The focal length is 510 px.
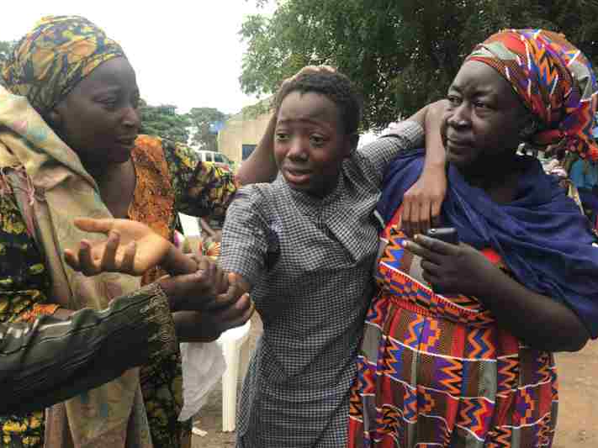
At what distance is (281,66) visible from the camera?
9.24 meters

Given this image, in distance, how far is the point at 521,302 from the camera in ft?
4.27

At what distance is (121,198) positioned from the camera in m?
1.59

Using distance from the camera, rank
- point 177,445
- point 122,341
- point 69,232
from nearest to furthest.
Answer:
point 122,341
point 69,232
point 177,445

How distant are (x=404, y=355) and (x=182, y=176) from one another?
937mm

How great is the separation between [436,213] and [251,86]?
1299cm

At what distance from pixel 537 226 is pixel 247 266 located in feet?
2.65

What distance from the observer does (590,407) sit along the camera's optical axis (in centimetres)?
403

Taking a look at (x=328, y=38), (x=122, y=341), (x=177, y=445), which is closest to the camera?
(x=122, y=341)

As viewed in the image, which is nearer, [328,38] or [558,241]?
[558,241]

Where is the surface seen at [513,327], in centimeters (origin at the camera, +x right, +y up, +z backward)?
(57, -27, -133)

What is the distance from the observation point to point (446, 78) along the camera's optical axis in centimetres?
699

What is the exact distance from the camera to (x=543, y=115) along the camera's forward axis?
1449 mm

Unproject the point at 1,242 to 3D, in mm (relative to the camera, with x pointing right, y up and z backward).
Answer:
(-722, -45, -1253)

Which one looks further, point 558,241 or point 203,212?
point 203,212

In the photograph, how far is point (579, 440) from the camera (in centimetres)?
356

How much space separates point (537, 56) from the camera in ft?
4.60

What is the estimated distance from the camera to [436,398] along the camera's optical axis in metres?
1.39

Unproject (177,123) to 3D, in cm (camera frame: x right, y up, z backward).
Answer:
(-534, 443, -2246)

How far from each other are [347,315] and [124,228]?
2.40 ft

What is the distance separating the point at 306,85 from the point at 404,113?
647 centimetres

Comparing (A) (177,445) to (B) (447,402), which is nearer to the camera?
(B) (447,402)

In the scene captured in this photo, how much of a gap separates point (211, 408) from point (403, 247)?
115 inches
